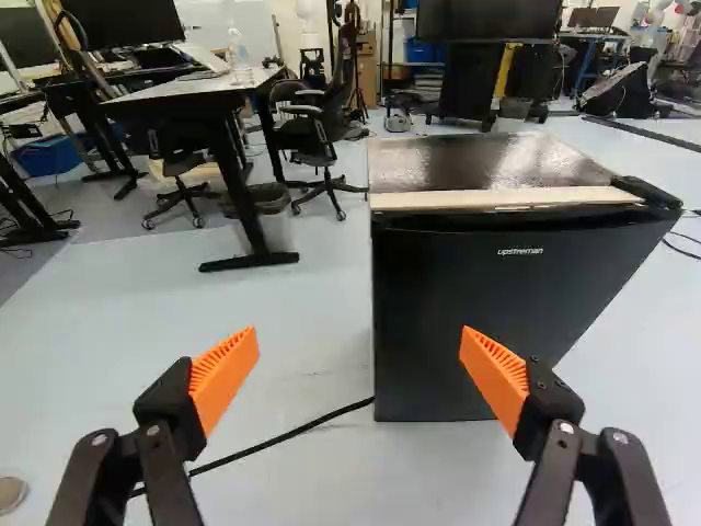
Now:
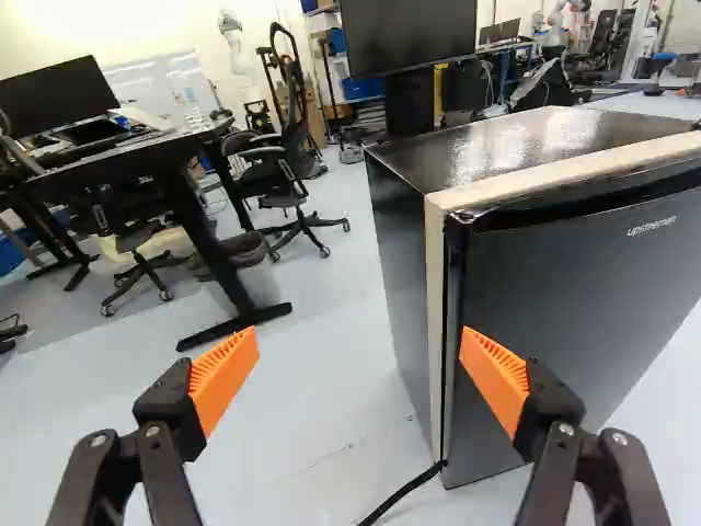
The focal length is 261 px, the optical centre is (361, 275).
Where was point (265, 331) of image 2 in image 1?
[272, 273]
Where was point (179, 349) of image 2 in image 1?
[200, 269]
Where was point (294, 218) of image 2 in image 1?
[321, 178]
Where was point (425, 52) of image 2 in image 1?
[503, 24]
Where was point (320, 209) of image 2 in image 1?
[348, 174]
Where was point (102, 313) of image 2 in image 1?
[143, 226]
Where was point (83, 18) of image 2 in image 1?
out of view
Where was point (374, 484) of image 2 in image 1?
[322, 403]
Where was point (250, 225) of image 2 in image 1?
[281, 174]
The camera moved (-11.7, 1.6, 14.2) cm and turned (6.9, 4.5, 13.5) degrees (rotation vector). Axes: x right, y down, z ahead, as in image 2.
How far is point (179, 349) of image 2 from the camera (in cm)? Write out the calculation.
Match in image 1: (200, 269)
Lens distortion: small
With the camera's turn undone = (200, 269) rotated by (-6.9, -4.5, -13.5) degrees = (175, 344)
Disparity in y = 344 - 349 = -5 px, too small to triangulate
Depth by eye ≈ 120.6 cm
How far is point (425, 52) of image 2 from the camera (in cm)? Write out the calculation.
Match in image 1: (503, 24)
Lens distortion: too large to triangulate
Depth by eye ≈ 290.5 cm
